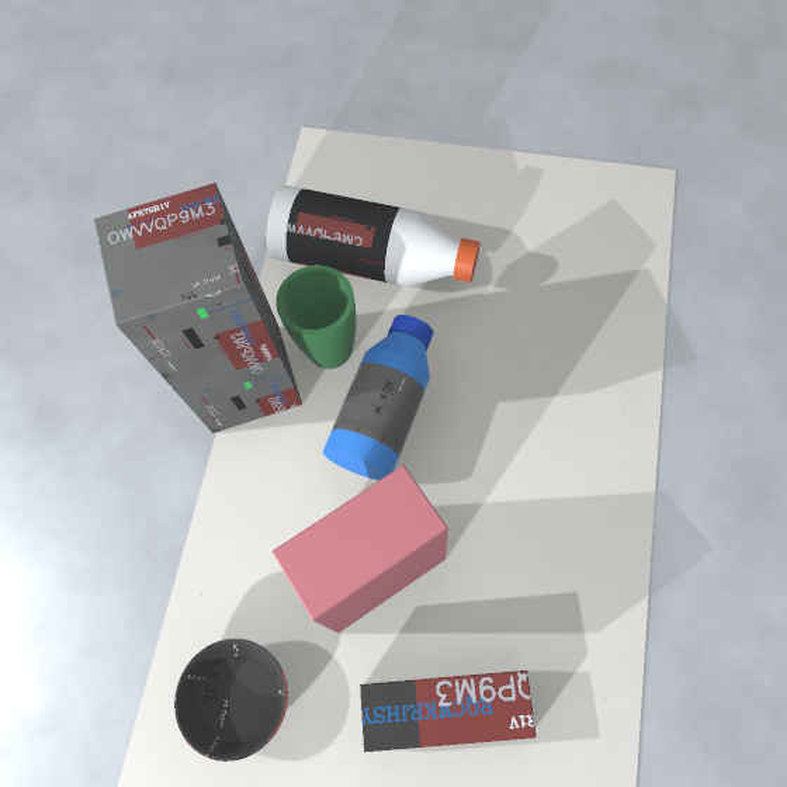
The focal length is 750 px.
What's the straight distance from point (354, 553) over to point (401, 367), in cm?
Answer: about 14.7 centimetres
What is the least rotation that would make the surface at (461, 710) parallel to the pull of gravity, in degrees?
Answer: about 90 deg
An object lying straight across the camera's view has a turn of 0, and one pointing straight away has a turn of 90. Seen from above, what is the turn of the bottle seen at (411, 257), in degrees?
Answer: about 15 deg
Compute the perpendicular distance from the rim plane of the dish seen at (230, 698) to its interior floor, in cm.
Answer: about 2.0 centimetres
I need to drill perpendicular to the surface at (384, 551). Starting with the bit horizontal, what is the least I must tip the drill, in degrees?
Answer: about 90 deg
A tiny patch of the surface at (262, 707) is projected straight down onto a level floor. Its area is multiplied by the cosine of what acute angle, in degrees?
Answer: about 0 deg
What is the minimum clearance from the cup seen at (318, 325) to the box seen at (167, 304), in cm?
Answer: about 0.6 centimetres
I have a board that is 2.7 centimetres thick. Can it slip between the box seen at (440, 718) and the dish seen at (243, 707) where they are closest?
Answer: yes
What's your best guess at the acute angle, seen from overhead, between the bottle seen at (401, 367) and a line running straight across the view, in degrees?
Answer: about 69 deg
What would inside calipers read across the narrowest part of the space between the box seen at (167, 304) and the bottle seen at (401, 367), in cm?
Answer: about 3.4 centimetres
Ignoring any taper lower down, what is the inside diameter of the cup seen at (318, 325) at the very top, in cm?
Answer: about 4.3 centimetres
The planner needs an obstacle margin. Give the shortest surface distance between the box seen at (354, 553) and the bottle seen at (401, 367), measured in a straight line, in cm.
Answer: about 1.8 centimetres
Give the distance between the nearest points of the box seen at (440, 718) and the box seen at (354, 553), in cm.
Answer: about 3.5 centimetres
